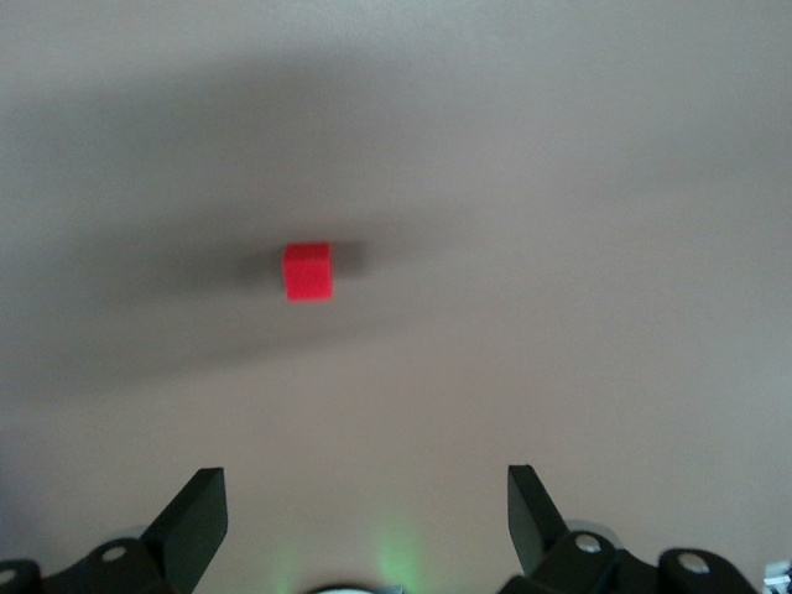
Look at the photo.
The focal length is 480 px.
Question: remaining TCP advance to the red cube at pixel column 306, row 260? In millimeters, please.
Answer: 213 millimeters.

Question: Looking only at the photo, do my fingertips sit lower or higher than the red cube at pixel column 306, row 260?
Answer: Lower.

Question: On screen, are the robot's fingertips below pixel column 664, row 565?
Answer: No.

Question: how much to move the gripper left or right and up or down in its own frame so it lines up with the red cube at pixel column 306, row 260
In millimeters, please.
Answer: 58 millimeters to the left and 65 millimeters up.

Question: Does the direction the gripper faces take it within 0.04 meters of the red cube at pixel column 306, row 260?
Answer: No.

